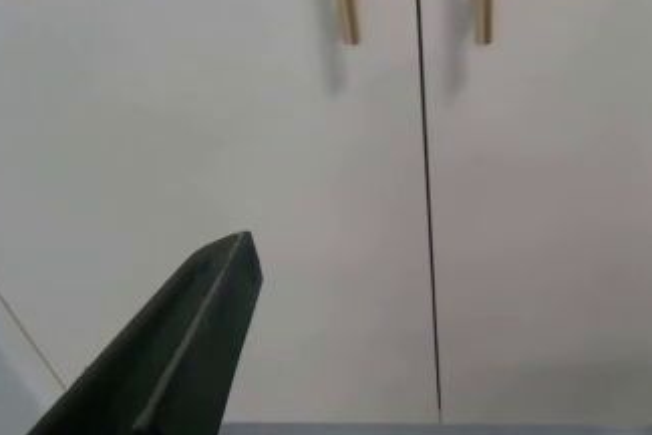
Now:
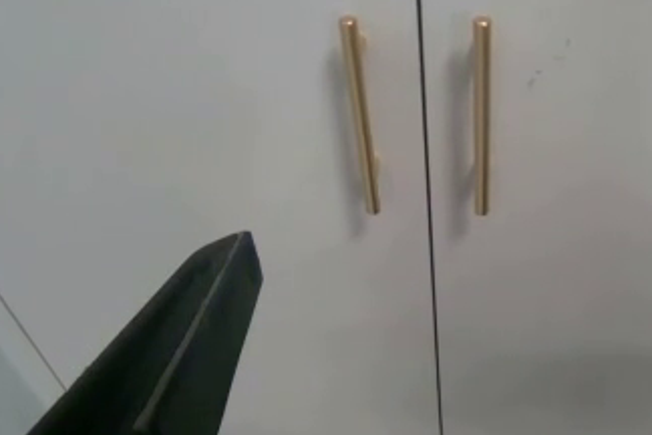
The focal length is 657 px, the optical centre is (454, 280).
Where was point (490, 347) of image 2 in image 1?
[492, 245]
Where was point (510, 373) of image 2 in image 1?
[515, 281]
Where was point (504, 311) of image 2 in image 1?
[508, 196]
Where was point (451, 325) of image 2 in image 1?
[448, 215]
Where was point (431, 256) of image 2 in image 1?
[423, 121]
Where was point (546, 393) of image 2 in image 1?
[556, 307]
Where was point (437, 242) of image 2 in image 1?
[430, 100]
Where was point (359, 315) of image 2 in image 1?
[340, 201]
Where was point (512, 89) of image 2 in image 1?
out of view
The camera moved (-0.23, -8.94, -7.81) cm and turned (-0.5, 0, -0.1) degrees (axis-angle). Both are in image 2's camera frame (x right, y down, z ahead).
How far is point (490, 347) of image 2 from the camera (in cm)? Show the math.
Same point in image 1: (492, 245)
Lens distortion: small
Corrected for the turn = (492, 245) rotated by (0.5, 0, 0.1) degrees = (492, 239)
Parallax in y = 239 - 347 = -108 px
Pixels from centre = 239 - 280 = -41 px
Depth = (focal length · move down - pixels from centre · move ahead) / parallax = (657 · (-8.94) - (-41) · (-7.81)) / (-108) = (-5873.58 - 320.21) / (-108) = -6193.79 / (-108) = 57.3 cm
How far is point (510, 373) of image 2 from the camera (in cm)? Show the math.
Same point in image 1: (515, 281)
Lens distortion: small
Corrected for the turn = (515, 281) rotated by (0.5, 0, 0.1) degrees = (515, 275)
Parallax in y = 275 - 373 = -98 px
Pixels from centre = 275 - 280 = -5 px
Depth = (focal length · move down - pixels from centre · move ahead) / parallax = (657 · (-8.94) - (-5) · (-7.81)) / (-98) = (-5873.58 - 39.05) / (-98) = -5912.63 / (-98) = 60.3 cm
